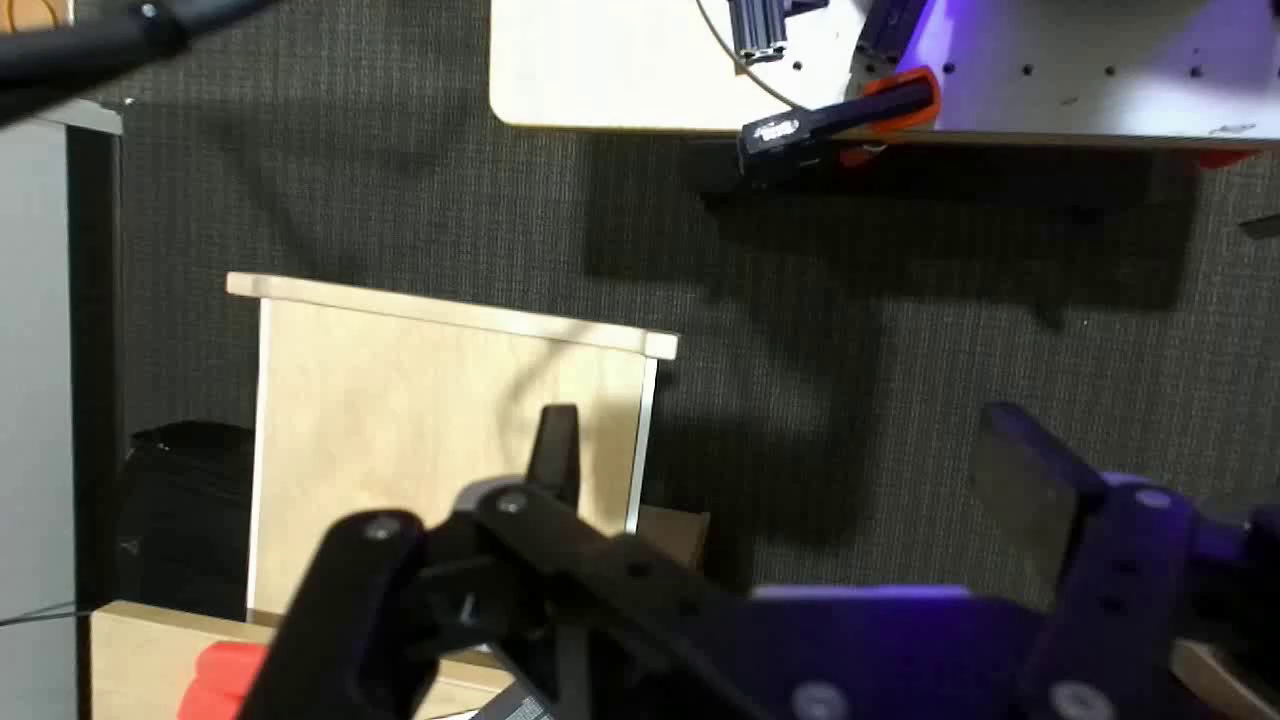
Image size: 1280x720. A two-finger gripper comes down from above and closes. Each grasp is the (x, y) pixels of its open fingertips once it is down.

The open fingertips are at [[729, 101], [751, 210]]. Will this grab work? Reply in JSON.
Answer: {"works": false, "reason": "off_balance"}

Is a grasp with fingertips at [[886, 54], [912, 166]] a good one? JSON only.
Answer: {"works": true}

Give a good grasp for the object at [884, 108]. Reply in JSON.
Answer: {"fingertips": [[830, 97], [841, 161]]}

